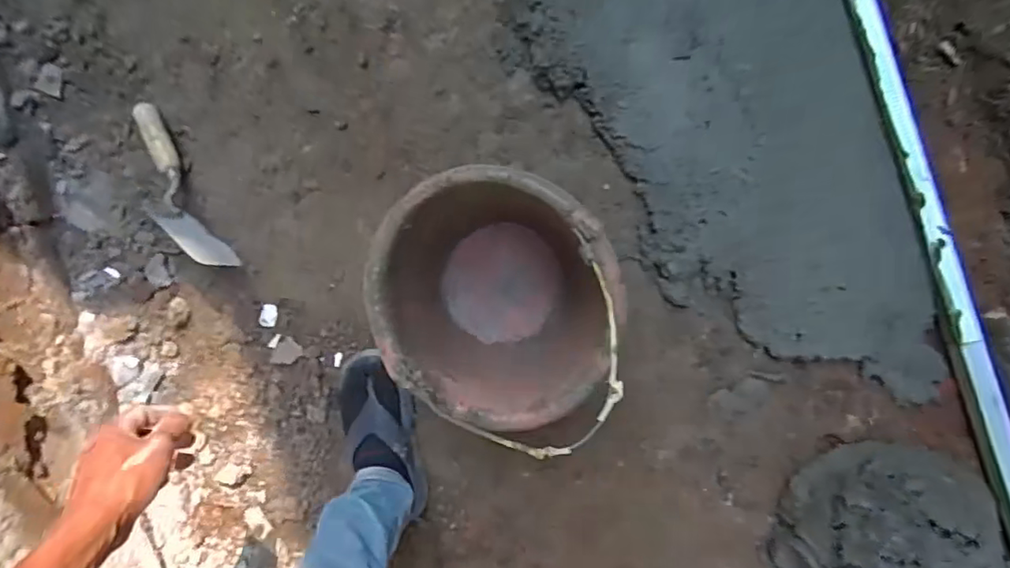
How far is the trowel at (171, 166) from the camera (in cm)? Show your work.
Endpoints: (136, 103), (225, 266)
Real size ≈ 28.2 cm
Size in the image = √((225 - 136)² + (266 - 103)²) = 186 px
Focal length ≈ 550 px
Depth = focal length · real size / size in the image = 550 · 28.2 / 186 = 83.4 cm
